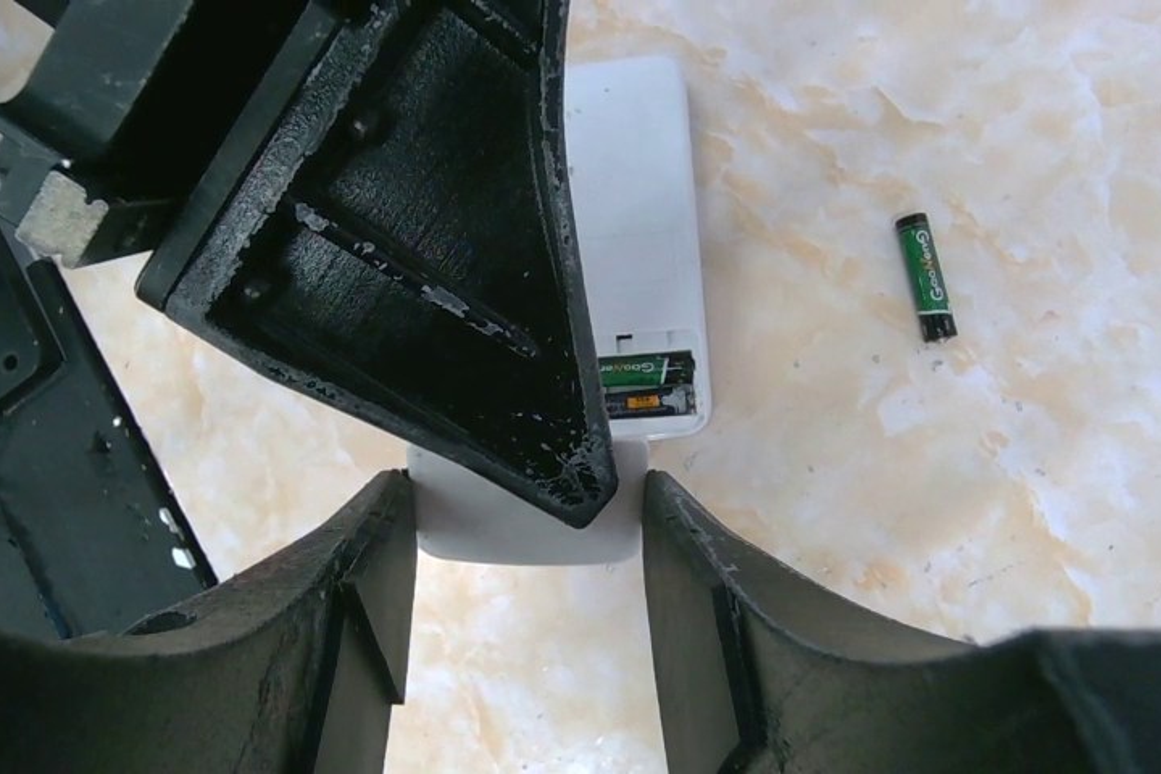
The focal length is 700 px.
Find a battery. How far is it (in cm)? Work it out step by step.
Location: (916, 234)
Edges: (910, 215), (941, 338)
Span in the image = √((941 − 910)² + (338 − 215)²) = 127 px
True span ≈ 4.2 cm
Distance = focal length × true span ÷ span in the image = 700 × 4.2 ÷ 127 = 23.1 cm
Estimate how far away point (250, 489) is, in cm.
27.2
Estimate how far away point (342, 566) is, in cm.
9.3
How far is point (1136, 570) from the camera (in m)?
0.216
